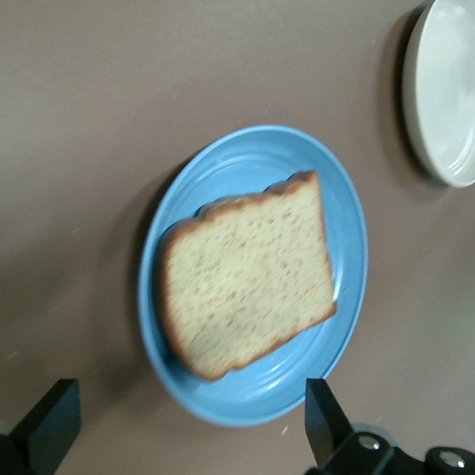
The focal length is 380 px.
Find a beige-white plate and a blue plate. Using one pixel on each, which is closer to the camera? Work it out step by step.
Beige-white plate: at (456, 89), depth ≈ 42.0 cm
Blue plate: at (244, 157), depth ≈ 25.4 cm
Comparison: 25.4 < 42.0
Closer to the camera: blue plate
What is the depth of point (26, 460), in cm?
10.9
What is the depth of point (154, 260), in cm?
22.3
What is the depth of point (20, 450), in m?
0.109
